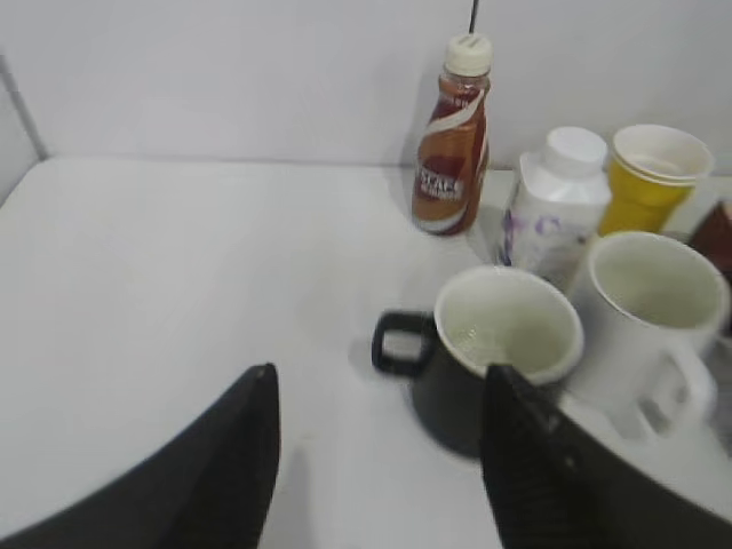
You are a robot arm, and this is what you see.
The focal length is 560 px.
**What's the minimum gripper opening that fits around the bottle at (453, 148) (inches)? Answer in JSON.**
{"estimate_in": 1.8}

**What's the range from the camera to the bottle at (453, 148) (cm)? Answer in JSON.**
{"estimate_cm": 42.2}

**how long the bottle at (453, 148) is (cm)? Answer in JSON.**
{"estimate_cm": 15.7}

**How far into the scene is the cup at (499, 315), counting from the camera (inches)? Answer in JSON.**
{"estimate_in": 14.0}

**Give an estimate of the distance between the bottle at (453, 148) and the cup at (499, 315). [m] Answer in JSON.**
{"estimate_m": 0.136}

